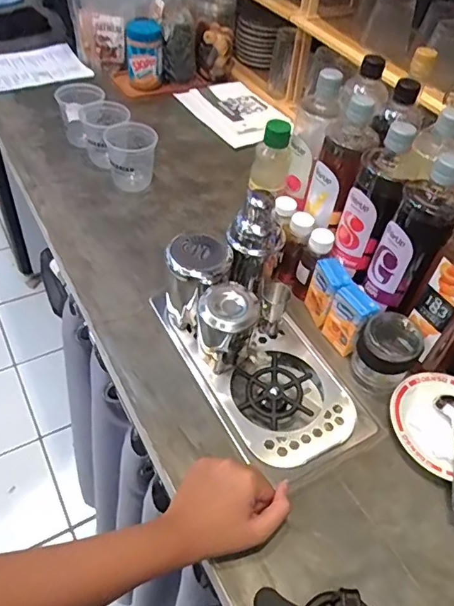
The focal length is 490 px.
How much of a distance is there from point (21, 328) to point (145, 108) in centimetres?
115.9

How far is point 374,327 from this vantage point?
61.6cm

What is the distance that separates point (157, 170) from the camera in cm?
88.5

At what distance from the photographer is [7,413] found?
1765 millimetres

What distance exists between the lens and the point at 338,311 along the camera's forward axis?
25.48 inches

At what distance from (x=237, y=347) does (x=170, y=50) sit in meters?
0.71

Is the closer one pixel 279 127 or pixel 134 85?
pixel 279 127

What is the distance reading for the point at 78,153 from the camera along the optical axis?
936mm

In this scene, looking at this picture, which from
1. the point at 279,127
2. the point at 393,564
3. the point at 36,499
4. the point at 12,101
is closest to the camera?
the point at 393,564

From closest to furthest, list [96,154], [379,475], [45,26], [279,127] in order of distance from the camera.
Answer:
1. [379,475]
2. [279,127]
3. [96,154]
4. [45,26]

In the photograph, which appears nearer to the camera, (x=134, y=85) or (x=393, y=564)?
(x=393, y=564)

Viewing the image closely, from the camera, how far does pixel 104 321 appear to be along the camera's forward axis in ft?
2.24

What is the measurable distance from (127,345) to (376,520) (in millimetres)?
355

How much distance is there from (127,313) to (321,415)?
0.971 feet

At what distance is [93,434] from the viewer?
805mm

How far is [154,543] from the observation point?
1.482 feet

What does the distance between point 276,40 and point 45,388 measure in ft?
4.29

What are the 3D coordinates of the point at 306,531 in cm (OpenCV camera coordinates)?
(8.3, 23.9, 51.5)

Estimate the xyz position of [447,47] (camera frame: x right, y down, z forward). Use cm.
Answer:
(34.5, -39.9, 77.4)

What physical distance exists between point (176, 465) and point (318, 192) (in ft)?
1.29

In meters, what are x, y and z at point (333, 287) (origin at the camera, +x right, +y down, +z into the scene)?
(0.139, -0.020, 0.642)

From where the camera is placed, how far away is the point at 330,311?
2.175ft
